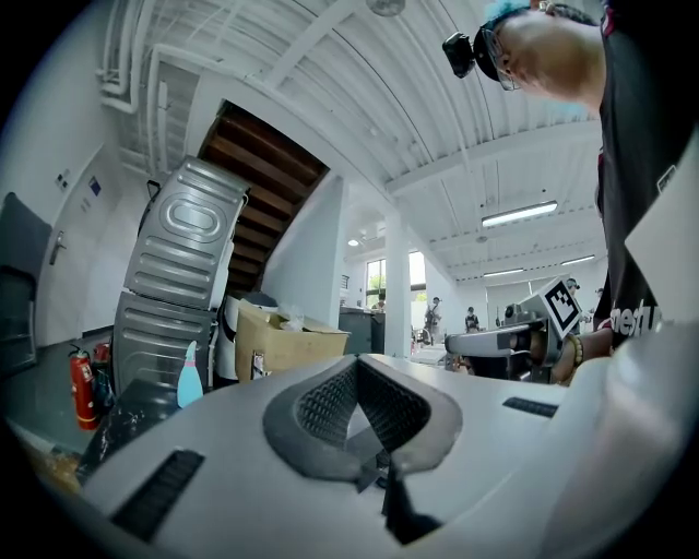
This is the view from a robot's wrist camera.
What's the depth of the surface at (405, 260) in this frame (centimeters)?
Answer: 199.9 cm
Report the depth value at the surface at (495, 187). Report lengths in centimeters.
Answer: 166.4 cm
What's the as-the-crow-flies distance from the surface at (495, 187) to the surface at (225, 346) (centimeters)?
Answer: 364.1 cm
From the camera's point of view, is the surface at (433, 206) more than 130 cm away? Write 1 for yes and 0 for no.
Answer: 1
